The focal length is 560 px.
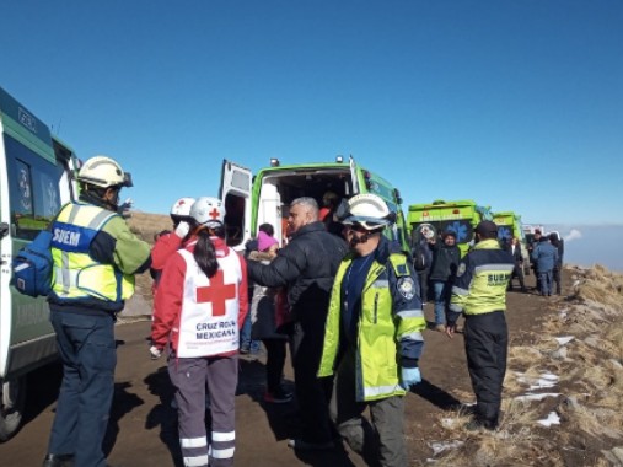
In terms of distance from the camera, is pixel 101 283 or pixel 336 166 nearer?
pixel 101 283

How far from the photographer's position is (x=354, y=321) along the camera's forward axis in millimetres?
3498

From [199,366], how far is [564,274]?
29.3m

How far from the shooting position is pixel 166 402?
5.80 meters

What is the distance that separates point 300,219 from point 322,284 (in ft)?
1.83

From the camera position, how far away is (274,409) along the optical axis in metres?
5.56

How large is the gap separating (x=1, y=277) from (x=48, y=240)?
1.48 ft

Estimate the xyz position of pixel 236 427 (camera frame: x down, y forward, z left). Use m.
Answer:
(1.75, 5.09, 0.67)

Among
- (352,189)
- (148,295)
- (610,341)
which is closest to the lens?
(352,189)

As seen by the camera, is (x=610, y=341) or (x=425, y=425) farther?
(x=610, y=341)

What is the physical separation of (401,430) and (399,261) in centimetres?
101

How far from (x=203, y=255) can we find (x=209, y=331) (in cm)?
50

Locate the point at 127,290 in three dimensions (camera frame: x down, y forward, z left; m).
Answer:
(0.39, 3.87, 1.25)

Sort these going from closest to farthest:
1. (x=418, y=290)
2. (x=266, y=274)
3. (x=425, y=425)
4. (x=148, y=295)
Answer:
1. (x=418, y=290)
2. (x=266, y=274)
3. (x=425, y=425)
4. (x=148, y=295)

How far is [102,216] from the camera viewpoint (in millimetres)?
3720

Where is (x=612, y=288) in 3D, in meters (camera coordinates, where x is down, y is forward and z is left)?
(2.21, 21.99, -12.17)

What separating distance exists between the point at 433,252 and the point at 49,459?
9.15 meters

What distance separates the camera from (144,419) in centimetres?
527

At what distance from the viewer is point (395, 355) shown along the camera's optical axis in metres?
3.34

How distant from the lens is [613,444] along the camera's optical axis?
4837 mm

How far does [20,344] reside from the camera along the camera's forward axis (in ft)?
14.1

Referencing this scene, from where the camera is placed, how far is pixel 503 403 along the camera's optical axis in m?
5.81

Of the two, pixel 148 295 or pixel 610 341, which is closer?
pixel 610 341
